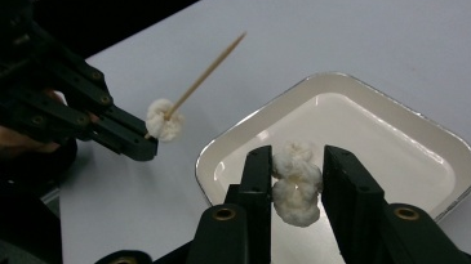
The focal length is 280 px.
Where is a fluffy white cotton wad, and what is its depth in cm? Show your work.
Pixel: (164, 128)
Edges: (164, 99), (164, 141)
Apparent size = 141 - 99 = 42 px
Physical size ~ 2.4 cm
Distance = focal length * physical size / apparent size = 280 * 2.4 / 42 = 16.0 cm
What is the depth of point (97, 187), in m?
0.256
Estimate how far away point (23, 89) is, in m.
0.176
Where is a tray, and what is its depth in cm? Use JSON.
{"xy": [330, 111], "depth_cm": 23.7}
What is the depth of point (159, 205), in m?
0.225
